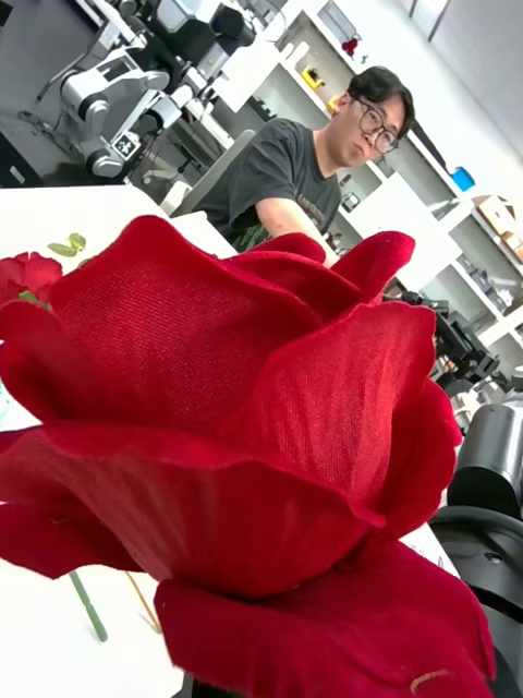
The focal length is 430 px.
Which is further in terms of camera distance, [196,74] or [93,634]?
[196,74]

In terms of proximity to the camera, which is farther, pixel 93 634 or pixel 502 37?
pixel 502 37

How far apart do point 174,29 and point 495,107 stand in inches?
163.51

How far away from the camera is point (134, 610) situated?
0.37m

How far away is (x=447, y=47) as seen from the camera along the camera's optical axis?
4.39 meters

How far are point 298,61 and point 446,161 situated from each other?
205.6 cm

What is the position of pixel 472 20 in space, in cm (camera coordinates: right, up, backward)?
(196.2, 303.3, -389.3)

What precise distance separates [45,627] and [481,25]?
524.2 centimetres

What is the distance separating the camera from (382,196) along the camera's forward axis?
2.90 metres

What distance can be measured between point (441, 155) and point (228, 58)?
3.82m

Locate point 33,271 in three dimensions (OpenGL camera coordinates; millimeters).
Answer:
(-240, 83, -452)

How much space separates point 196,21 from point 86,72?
49.9 centimetres

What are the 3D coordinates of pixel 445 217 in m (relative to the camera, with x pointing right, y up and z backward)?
(2.177, 1.544, -4.975)

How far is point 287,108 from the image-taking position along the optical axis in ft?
16.49

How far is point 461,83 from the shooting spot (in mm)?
4582

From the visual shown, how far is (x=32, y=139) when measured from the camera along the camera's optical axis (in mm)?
2005

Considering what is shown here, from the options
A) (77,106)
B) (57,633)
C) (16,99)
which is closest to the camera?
(57,633)

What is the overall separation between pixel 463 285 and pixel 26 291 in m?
5.35

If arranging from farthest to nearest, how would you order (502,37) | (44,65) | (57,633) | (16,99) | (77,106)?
(502,37) > (44,65) > (16,99) > (77,106) > (57,633)

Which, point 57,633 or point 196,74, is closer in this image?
point 57,633

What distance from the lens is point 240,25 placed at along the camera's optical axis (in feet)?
5.71

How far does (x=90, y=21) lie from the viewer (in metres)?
4.65

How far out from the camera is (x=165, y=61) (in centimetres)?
186.3
